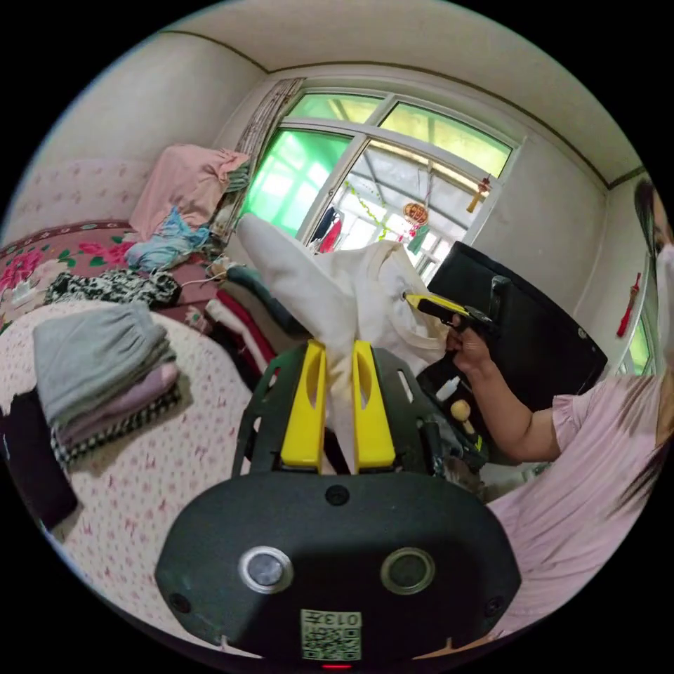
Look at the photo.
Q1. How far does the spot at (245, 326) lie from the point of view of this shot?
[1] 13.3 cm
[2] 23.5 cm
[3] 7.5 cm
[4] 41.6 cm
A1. 4

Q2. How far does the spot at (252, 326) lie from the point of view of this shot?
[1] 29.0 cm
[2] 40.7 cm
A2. 2

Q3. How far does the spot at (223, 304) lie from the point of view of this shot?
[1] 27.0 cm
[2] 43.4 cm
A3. 2

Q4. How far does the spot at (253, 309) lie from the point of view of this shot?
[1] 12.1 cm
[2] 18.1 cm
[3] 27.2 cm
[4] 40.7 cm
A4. 4

